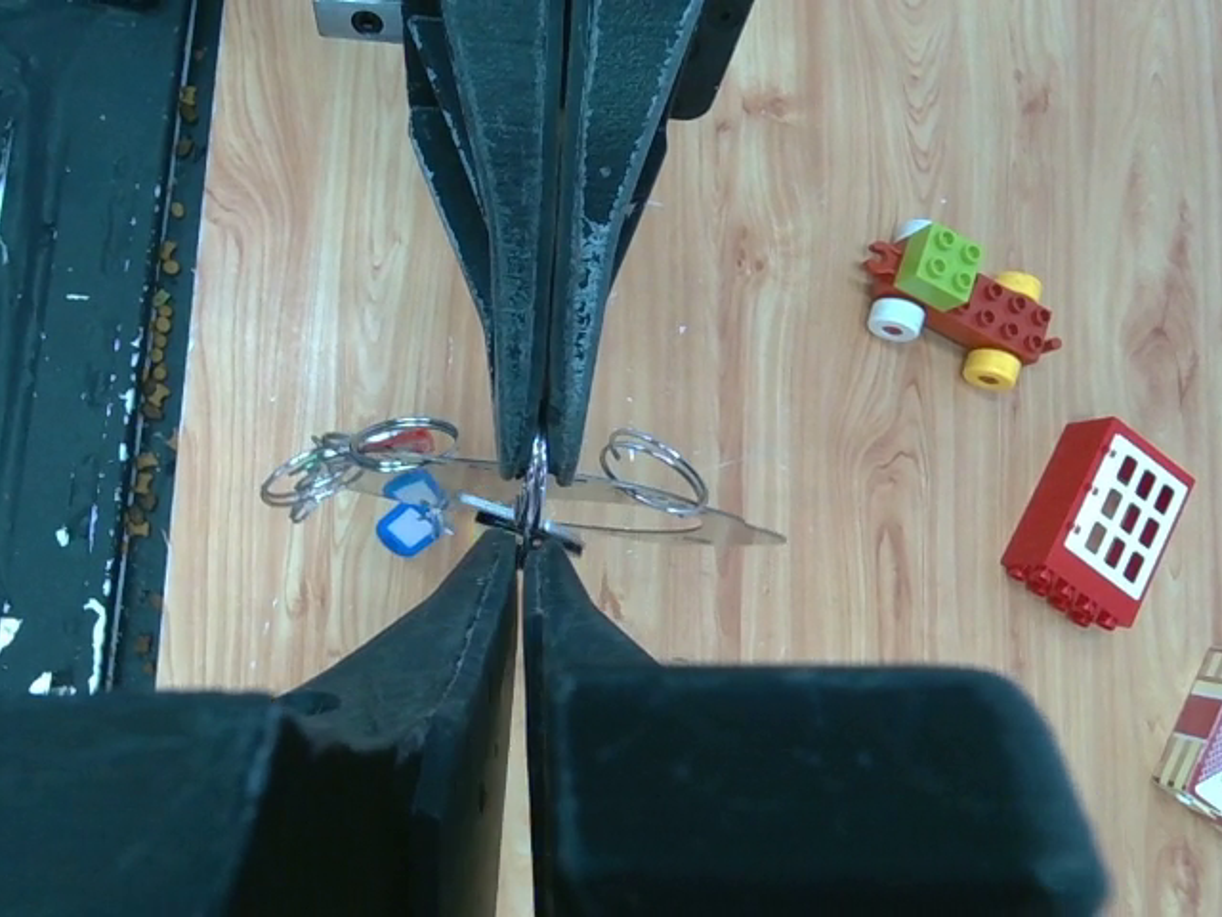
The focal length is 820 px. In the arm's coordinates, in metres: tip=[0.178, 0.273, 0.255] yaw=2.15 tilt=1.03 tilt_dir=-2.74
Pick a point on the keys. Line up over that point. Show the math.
Keys: at (409, 526)
Spot straight below the gripper: (401, 556)
Error right in the picture ≈ 0.003 m
Error up in the picture ≈ 0.014 m
Picture right, in the arm's axes = (cos(yaw), sin(yaw)) = (cos(2.15), sin(2.15)) = (-0.547, 0.837)
Picture up, in the arm's axes = (-sin(yaw), cos(yaw)) = (-0.837, -0.547)
Move = error right × picture right + error up × picture up = 0.003 × (-0.547, 0.837) + 0.014 × (-0.837, -0.547) = (-0.013, -0.005) m
Goal = tip + move = (0.178, 0.273) + (-0.013, -0.005) = (0.165, 0.268) m
Distance to move = √((-0.013)² + (-0.005)²) = 0.014 m
Lined up before the move (within 0.02 m)? 0.014 < 0.02, so yes
